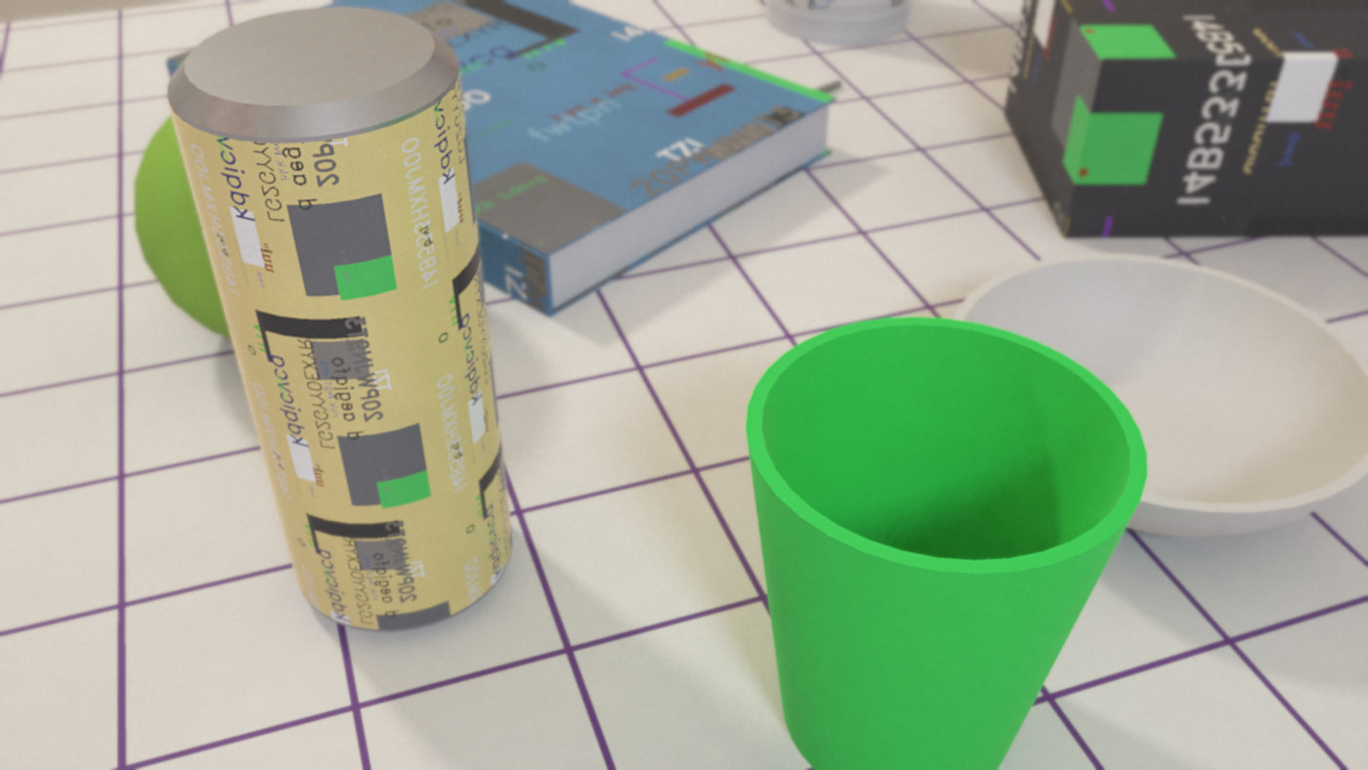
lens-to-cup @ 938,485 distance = 0.275 m
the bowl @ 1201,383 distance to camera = 0.363 m
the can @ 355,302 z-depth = 0.236 m
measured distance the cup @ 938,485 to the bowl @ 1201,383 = 0.131 m
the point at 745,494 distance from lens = 0.335 m
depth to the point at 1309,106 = 0.408 m
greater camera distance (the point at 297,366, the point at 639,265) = the point at 639,265
